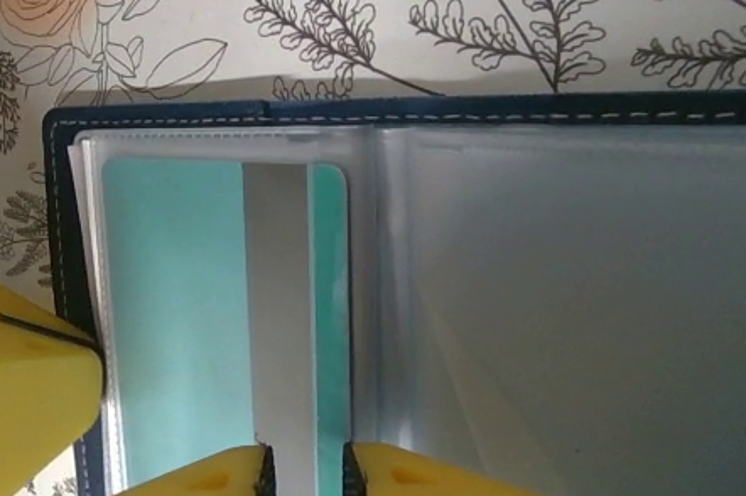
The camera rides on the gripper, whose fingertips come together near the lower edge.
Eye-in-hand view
the teal credit card near (179, 324) left or right of hand ... Left
the teal credit card near (179, 324) vertical alignment error from the gripper's centerline, hand camera ... Up 4 mm
